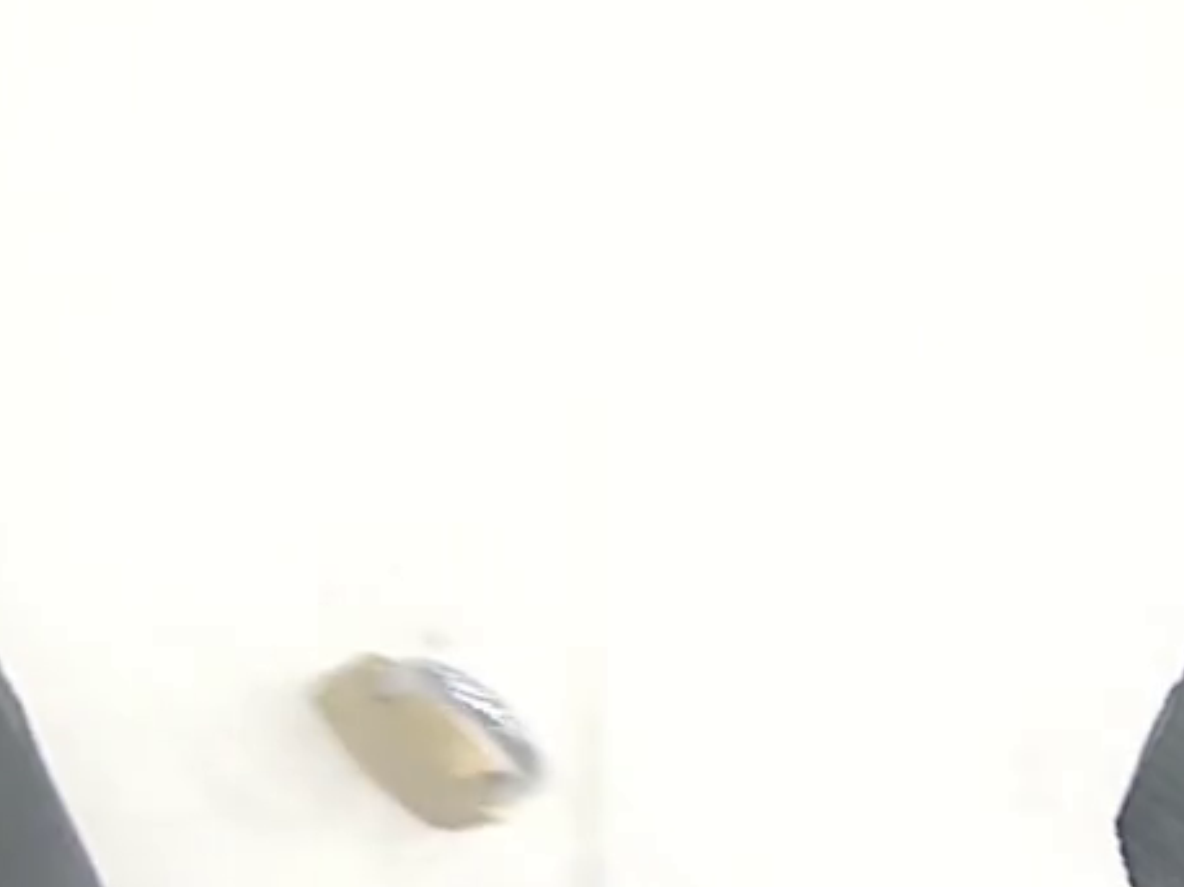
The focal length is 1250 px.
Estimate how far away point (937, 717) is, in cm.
35.4
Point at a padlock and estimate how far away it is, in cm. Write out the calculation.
Position in the image: (438, 748)
Opposite edges: (361, 656), (505, 818)
Apparent span = √((505 − 361)² + (818 − 656)²) = 217 px
Physical span ≈ 4.5 cm
Depth = focal length × physical span / apparent span = 1250 × 4.5 / 217 = 25.9 cm
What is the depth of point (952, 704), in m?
0.358
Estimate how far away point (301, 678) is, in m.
0.268
